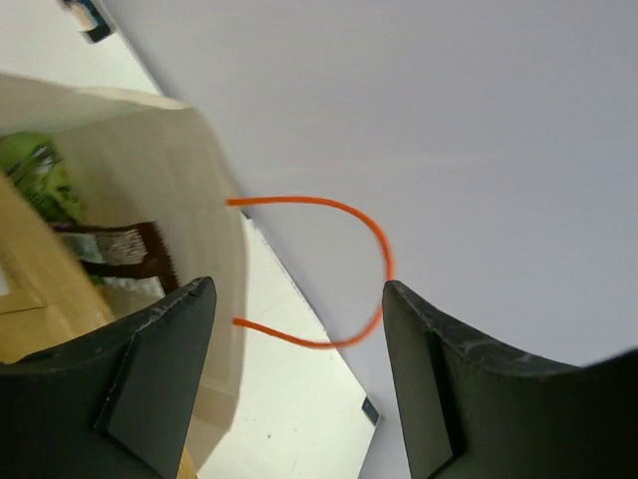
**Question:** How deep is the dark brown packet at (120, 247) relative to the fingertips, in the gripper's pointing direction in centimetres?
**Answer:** 7.8 cm

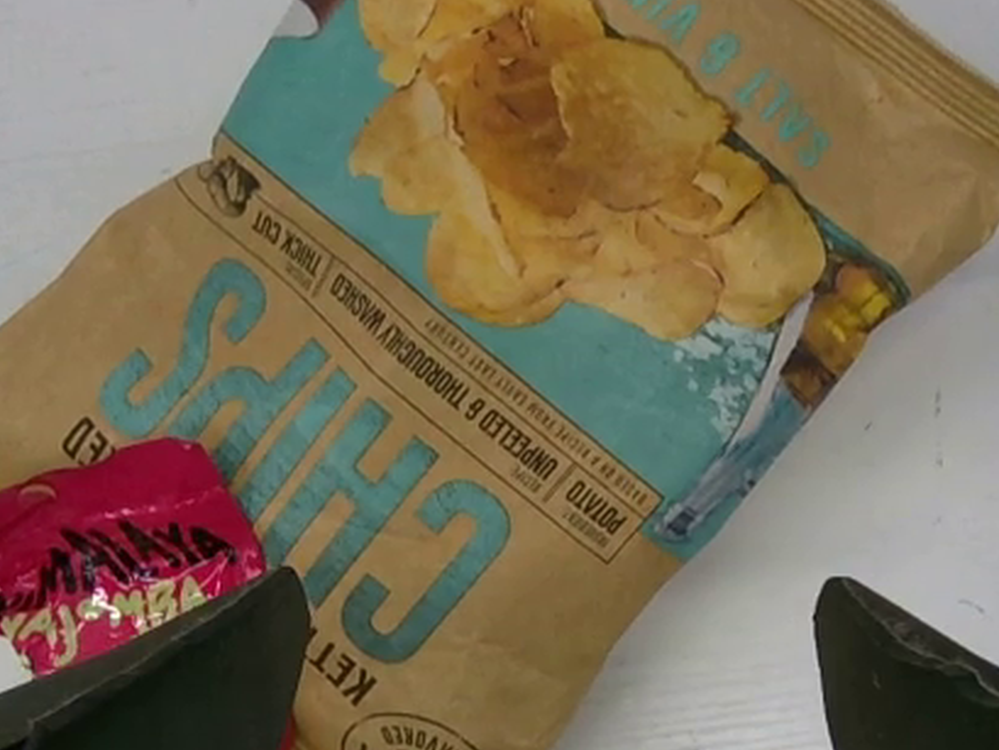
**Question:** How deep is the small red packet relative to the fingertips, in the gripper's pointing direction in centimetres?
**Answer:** 5.2 cm

